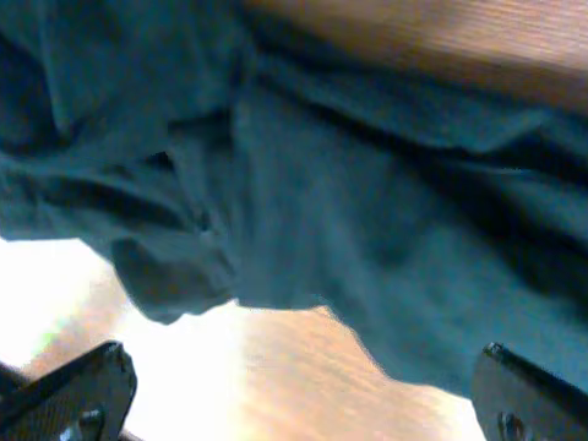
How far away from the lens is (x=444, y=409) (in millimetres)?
205

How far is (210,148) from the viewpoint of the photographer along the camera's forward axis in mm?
157

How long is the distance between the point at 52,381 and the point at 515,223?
12.6 cm

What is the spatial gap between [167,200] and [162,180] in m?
0.011

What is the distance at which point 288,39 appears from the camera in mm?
146

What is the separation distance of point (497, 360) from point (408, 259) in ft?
0.151

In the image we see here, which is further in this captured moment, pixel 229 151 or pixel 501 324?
pixel 229 151

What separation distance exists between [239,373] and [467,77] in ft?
0.712

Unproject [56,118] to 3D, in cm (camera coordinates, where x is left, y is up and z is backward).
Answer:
(10.2, 4.4, -17.2)

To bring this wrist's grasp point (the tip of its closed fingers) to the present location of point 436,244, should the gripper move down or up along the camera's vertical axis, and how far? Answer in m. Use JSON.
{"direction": "up", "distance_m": 0.027}

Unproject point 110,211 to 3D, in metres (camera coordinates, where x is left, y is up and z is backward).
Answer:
(0.092, 0.005, -0.201)

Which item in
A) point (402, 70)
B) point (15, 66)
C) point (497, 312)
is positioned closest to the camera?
point (497, 312)

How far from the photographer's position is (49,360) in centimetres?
36.7

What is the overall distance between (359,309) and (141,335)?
0.199 m

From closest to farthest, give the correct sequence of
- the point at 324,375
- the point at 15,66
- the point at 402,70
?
the point at 402,70 → the point at 15,66 → the point at 324,375

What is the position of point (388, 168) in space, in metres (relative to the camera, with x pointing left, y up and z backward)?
(-0.031, 0.017, -0.129)

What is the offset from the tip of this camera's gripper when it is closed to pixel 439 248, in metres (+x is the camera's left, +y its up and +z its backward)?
(-0.043, 0.026, -0.025)

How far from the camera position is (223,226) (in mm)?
165

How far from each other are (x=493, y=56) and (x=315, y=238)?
3.41 inches

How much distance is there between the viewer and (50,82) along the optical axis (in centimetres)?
16.7

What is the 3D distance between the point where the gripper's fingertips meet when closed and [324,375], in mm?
147

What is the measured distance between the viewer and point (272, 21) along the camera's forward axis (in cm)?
15.2

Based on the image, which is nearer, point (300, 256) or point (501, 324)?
point (501, 324)

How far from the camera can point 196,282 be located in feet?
0.684

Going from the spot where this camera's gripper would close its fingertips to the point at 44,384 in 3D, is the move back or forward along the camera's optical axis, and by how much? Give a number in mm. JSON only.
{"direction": "back", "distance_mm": 25}

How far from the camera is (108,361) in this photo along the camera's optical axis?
0.086 meters
